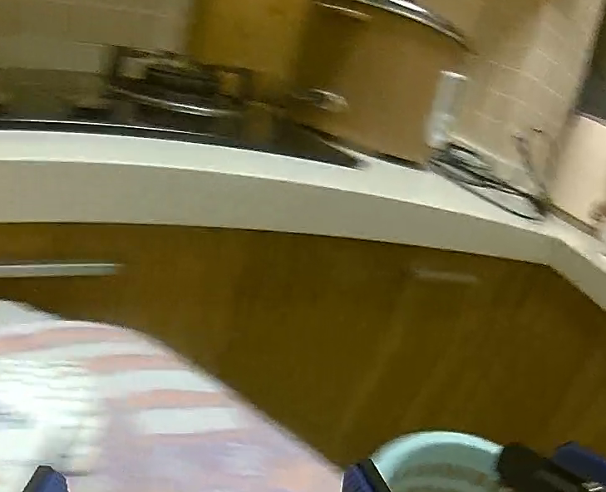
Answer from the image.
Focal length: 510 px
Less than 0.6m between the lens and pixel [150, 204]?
Yes.
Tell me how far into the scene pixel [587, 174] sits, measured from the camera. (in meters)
That's 0.947m.
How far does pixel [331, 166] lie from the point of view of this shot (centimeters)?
Maybe 56.2cm.
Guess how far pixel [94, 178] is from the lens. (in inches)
Estimated at 14.0in.
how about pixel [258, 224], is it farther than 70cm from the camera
No.
